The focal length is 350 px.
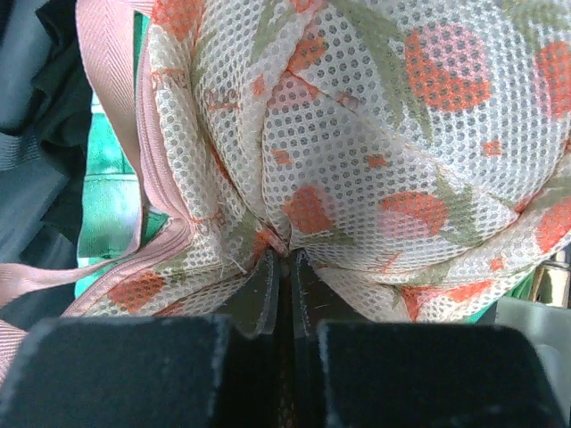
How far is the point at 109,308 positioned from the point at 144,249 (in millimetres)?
29

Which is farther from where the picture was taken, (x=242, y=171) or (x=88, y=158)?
(x=88, y=158)

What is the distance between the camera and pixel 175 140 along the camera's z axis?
0.413ft

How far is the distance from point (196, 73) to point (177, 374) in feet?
0.377

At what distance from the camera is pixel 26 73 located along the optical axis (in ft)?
0.550

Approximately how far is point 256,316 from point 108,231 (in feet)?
0.410

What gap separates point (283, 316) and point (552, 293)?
0.167 m

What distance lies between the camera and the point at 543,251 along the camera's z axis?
0.126 m

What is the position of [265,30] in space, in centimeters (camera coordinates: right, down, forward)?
(-0.8, -5.7, 10.9)

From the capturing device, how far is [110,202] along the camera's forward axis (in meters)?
0.169

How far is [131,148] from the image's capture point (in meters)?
0.159

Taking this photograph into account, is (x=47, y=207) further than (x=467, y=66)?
Yes

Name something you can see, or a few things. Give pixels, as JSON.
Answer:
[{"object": "strawberry-print mesh pouch", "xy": [357, 144]}]

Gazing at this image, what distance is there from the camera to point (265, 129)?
0.118m

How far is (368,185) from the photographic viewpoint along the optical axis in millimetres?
121

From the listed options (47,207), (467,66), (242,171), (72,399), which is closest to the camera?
(72,399)

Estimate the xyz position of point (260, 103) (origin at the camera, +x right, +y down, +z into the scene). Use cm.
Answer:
(-1.0, -3.6, 11.5)

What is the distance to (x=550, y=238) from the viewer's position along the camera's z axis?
0.124 m
